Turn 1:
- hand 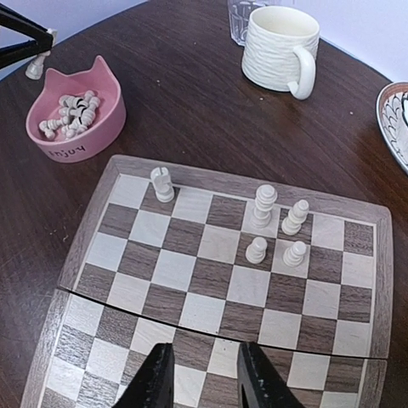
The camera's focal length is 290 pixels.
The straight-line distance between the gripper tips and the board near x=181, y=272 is one hundred thirty-five millimetres.
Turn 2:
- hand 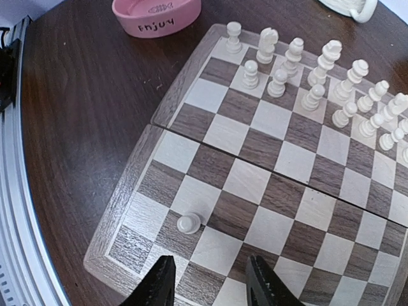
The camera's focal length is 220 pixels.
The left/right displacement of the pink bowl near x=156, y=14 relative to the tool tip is sixty-two millimetres left.
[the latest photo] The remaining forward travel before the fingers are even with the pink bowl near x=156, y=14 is one hundred ninety-nine millimetres.
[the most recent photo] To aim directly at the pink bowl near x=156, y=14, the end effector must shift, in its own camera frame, up.
